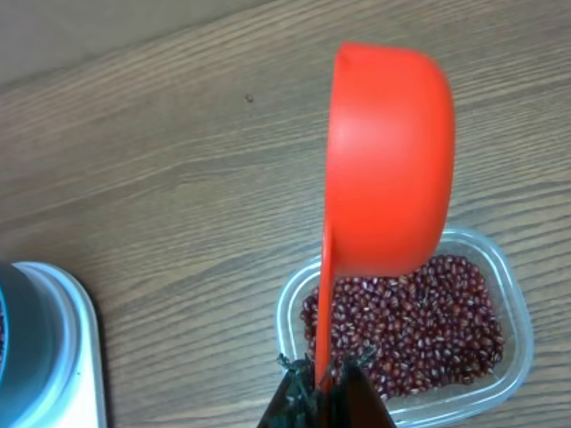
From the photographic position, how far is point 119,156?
458 mm

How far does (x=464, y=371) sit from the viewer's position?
283 millimetres

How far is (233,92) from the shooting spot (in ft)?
1.440

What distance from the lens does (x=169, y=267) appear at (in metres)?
0.410

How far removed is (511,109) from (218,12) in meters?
0.301

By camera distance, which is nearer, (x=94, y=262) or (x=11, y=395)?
(x=11, y=395)

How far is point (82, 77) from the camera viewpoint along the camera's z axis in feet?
1.634

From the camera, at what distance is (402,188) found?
87mm

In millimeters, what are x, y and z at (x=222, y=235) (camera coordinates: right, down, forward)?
(-54, 19, 404)

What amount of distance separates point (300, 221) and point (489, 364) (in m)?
0.188

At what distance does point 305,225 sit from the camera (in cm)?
38.3

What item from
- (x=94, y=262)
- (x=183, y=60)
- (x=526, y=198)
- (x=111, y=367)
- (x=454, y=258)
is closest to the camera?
(x=454, y=258)

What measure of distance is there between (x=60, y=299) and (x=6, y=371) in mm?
87

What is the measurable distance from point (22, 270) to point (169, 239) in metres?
0.122

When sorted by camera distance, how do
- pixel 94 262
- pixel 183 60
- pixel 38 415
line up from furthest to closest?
pixel 183 60, pixel 94 262, pixel 38 415

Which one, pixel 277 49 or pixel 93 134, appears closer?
pixel 277 49

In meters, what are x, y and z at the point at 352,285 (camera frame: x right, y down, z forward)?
(0.050, 0.053, 0.322)

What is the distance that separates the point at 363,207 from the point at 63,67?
51.5 centimetres

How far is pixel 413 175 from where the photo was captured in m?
0.086

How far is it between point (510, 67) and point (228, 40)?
27.1 centimetres

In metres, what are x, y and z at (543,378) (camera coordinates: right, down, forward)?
(0.188, 0.121, 0.300)

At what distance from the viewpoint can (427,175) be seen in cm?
8.6
